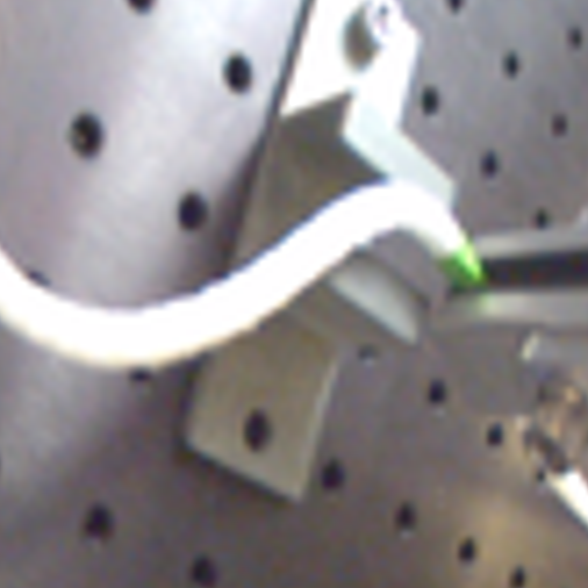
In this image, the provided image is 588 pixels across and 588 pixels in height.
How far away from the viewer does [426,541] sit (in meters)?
0.18

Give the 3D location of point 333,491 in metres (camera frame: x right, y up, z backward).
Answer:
(0.009, -0.033, -0.166)

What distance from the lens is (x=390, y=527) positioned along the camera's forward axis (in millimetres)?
173

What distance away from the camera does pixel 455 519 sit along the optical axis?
7.30 inches

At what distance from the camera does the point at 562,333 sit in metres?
0.11

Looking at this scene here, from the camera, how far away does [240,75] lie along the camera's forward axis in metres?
0.17

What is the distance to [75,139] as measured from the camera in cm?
14.4

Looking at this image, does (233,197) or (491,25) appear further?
(491,25)

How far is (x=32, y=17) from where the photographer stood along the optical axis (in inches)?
4.97

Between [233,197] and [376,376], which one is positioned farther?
[376,376]

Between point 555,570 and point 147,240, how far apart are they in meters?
0.14

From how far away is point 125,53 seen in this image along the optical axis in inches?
5.38

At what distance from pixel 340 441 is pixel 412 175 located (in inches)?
1.96

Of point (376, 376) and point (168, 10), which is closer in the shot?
point (168, 10)

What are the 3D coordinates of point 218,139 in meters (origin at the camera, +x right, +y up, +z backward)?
(-0.015, 0.023, -0.148)

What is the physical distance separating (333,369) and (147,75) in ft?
0.20

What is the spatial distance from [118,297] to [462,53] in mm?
102
